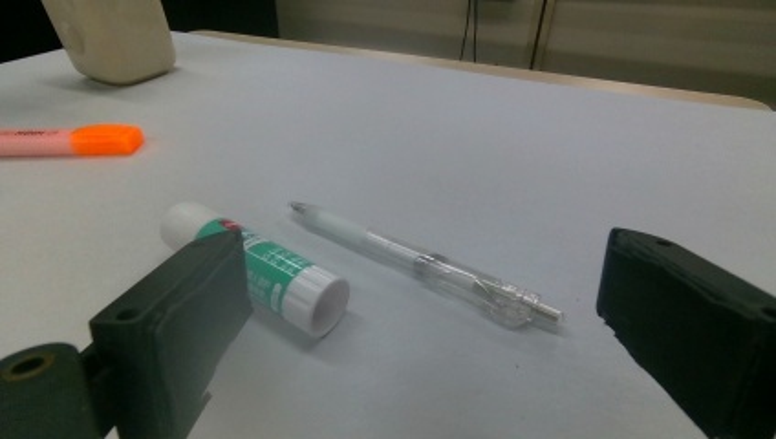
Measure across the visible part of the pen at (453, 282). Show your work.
Physical size ≈ 13.7 cm
Opposite edges: (297, 219), (553, 323)
Apparent size = √((553 - 297)² + (323 - 219)²) = 276 px
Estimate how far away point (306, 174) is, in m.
0.257
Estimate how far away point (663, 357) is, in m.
0.073
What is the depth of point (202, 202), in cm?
23.5
